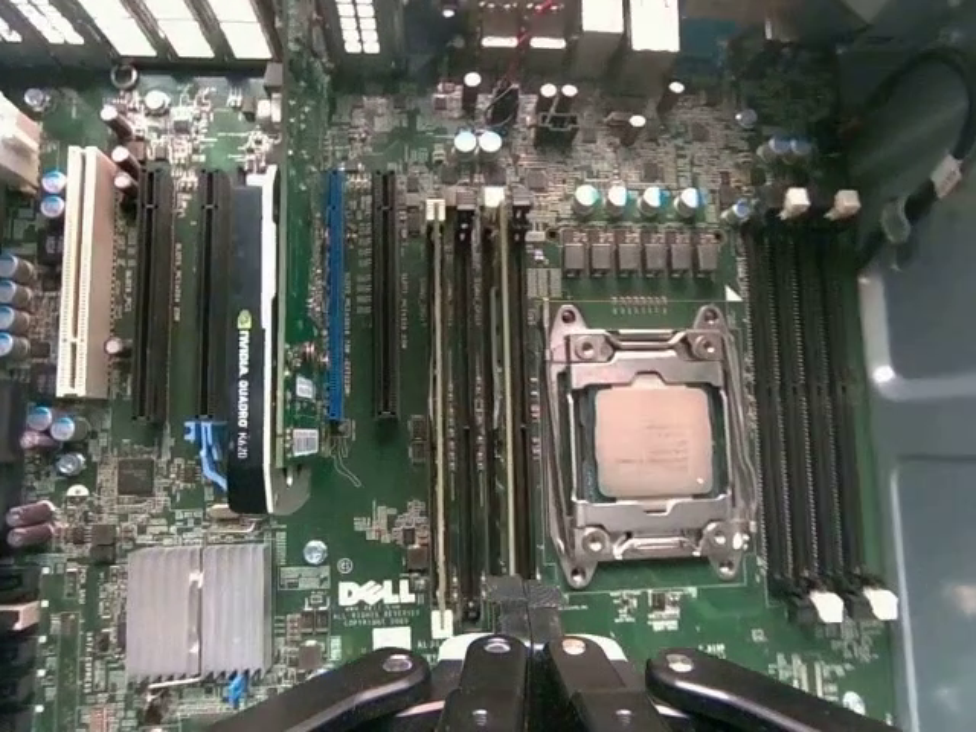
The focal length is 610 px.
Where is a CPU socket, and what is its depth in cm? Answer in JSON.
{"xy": [648, 443], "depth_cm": 21.9}
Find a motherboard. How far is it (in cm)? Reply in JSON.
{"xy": [368, 551], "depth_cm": 21.3}
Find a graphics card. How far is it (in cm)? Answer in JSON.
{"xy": [252, 337], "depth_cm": 14.9}
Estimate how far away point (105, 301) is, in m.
0.208
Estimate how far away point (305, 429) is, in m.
0.171
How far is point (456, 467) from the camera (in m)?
0.216
